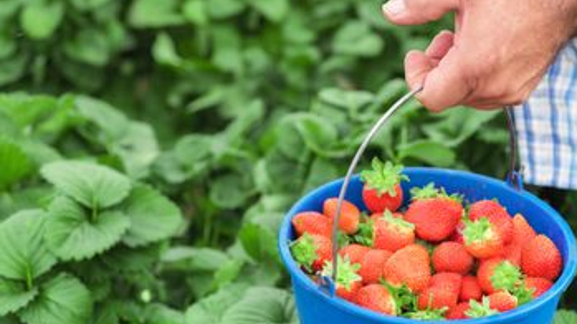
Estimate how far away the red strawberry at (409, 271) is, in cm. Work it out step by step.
Edge pixels: (415, 243), (415, 293)
Actual span ~ 4.1 cm
Apparent span = 293 - 243 = 50 px
Focal length ~ 2110 px
Distance from the camera = focal length * actual span / apparent span = 2110 * 4.1 / 50 = 173.0 cm
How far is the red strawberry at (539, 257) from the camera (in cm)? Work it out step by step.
Edge pixels: (542, 234), (542, 278)
Actual span ~ 3.7 cm
Apparent span = 278 - 234 = 44 px
Distance from the camera = focal length * actual span / apparent span = 2110 * 3.7 / 44 = 177.4 cm
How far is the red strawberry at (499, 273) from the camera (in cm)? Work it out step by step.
Edge pixels: (476, 275), (522, 275)
Actual span ~ 3.9 cm
Apparent span = 522 - 476 = 46 px
Distance from the camera = focal length * actual span / apparent span = 2110 * 3.9 / 46 = 178.9 cm
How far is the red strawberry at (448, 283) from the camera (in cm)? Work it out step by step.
Edge pixels: (431, 276), (461, 285)
Actual span ~ 2.6 cm
Apparent span = sqrt((461 - 431)**2 + (285 - 276)**2) = 31 px
Distance from the camera = focal length * actual span / apparent span = 2110 * 2.6 / 31 = 177.0 cm
